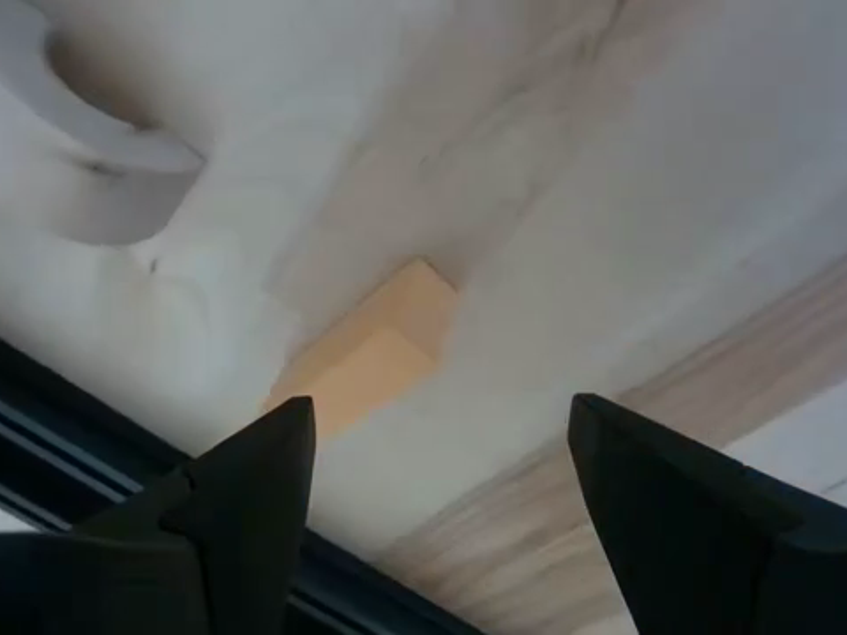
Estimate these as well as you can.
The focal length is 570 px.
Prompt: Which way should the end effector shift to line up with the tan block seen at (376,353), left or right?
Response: left

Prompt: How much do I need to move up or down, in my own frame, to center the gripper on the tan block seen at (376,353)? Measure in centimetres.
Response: up: 0.5

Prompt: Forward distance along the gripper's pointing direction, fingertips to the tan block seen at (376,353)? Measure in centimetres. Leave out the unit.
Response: 2.2

